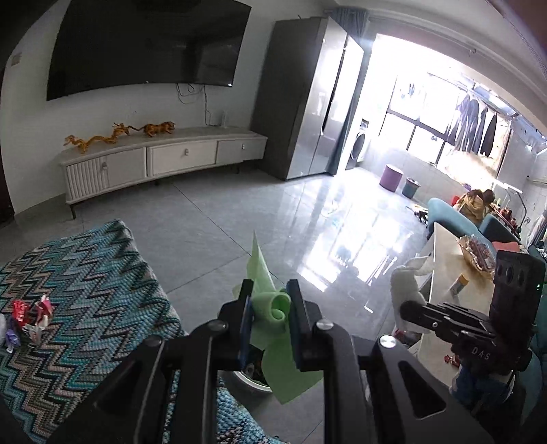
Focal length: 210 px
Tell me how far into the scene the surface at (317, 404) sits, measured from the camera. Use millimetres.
I'd say 546 mm.
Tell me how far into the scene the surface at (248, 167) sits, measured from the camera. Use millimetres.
I'd say 2161 mm.
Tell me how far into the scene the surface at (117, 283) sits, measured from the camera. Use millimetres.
I'd say 282 mm.
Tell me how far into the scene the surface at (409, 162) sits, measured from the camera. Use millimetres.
I'd say 2955 mm.
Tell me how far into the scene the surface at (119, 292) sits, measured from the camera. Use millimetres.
I'd say 273 mm.
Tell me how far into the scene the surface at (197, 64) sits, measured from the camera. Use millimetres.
I'd say 1206 mm.
